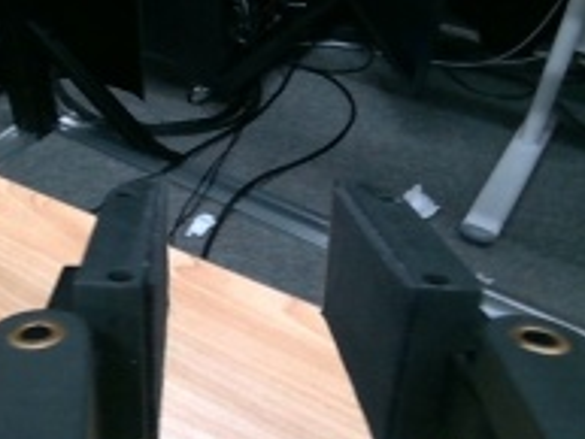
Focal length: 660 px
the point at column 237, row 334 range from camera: 38.1 centimetres
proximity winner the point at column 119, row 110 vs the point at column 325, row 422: the point at column 325, row 422
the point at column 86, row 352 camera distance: 6.2 centimetres
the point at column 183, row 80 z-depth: 162.9 centimetres
